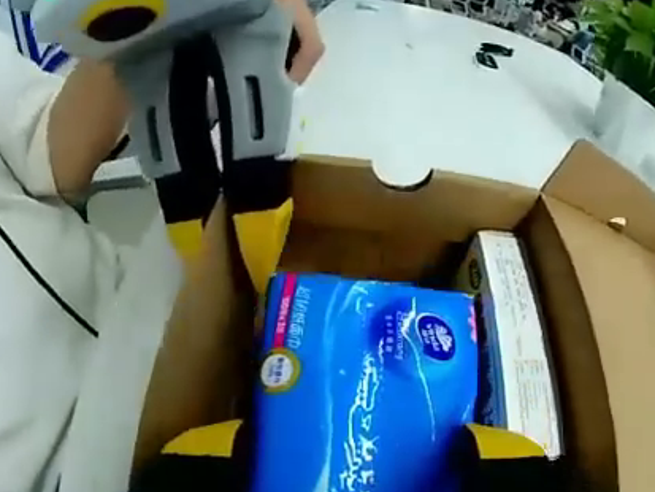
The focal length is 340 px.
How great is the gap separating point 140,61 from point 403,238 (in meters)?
0.164

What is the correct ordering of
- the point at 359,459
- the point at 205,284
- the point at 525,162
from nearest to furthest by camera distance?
the point at 359,459, the point at 205,284, the point at 525,162

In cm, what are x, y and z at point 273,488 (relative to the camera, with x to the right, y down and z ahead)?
(-1.9, 7.8, 8.7)

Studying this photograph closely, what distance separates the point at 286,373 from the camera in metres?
0.115

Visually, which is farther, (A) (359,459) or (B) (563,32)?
(B) (563,32)

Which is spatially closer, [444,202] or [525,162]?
[444,202]

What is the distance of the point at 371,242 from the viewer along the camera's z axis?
189mm

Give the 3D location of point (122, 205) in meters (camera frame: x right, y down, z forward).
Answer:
(-0.282, -0.062, 0.397)

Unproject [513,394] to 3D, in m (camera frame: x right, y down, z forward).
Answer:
(0.073, 0.057, 0.108)

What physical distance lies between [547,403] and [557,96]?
0.762 meters

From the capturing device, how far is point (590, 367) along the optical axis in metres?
0.094

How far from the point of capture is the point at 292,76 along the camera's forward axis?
0.451ft

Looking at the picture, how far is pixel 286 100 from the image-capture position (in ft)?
0.396

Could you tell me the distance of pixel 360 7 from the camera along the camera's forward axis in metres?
0.991

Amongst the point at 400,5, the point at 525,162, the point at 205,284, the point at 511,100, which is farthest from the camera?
the point at 400,5

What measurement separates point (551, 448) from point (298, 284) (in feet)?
0.416

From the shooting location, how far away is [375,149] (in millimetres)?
324

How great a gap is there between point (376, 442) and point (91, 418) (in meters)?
0.175

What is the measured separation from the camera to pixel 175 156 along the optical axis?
13.3 cm

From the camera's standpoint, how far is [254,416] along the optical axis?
106mm

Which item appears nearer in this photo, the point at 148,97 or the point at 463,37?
the point at 148,97

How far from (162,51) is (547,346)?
0.212 m

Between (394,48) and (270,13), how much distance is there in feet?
1.993
